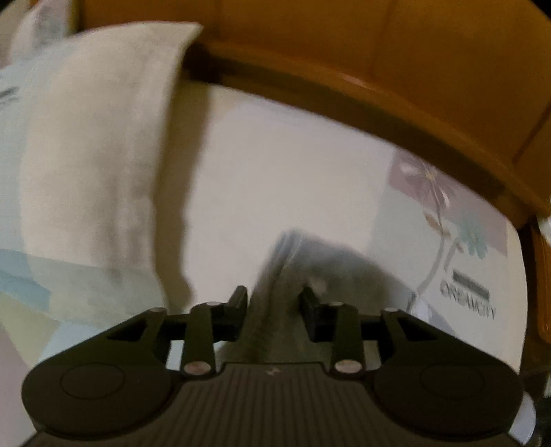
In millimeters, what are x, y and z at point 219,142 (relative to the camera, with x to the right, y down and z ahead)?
(-68, -113, 309)

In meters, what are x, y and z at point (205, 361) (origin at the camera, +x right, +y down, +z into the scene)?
(-0.019, 0.037, 0.064)

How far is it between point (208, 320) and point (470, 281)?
294 millimetres

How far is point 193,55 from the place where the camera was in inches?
14.36

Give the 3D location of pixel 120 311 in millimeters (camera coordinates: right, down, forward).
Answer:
(-120, 63, 170)

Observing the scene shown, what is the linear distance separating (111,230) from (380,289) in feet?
0.759

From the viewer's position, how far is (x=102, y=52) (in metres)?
0.164

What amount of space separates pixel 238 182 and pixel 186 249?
0.309ft

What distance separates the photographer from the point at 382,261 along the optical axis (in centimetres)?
24.2

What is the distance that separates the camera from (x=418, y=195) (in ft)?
0.958

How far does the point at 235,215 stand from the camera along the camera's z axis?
0.259 m

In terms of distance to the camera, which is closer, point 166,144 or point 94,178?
point 94,178

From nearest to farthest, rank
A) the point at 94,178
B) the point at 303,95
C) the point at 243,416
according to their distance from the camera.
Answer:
1. the point at 243,416
2. the point at 94,178
3. the point at 303,95

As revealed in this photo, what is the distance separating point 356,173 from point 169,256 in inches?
9.22

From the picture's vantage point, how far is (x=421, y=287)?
0.751 feet

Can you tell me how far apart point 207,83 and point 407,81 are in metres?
0.328

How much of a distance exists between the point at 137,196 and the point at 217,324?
0.124m

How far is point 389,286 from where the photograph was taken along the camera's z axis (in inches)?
8.84

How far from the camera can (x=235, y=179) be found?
281 mm

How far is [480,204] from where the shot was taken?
30.3 centimetres

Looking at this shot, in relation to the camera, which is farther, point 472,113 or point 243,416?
point 472,113

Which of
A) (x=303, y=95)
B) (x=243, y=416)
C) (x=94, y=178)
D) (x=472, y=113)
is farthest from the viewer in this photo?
(x=303, y=95)

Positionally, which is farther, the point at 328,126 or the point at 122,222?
the point at 328,126
